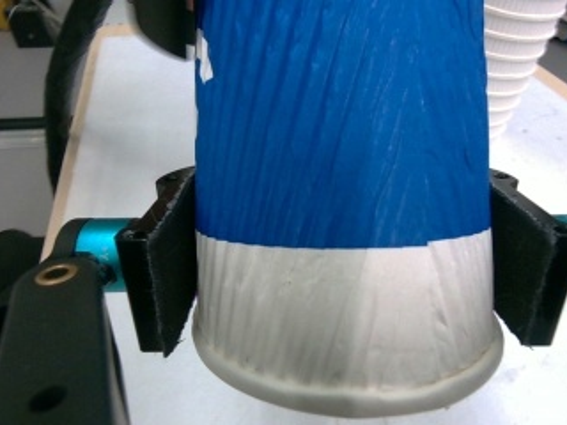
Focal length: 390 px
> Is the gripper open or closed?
The gripper is closed around the blue and white object.
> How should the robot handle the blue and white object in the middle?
gently, so it isn't crushed
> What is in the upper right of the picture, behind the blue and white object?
a stack of white cups
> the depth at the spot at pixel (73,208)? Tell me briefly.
About 274 millimetres.
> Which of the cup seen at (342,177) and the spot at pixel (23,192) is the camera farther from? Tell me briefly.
The spot at pixel (23,192), I'd say.
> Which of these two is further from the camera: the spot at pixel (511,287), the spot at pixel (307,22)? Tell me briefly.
The spot at pixel (511,287), it's more distant.
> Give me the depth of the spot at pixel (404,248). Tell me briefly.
Estimated at 68 millimetres.
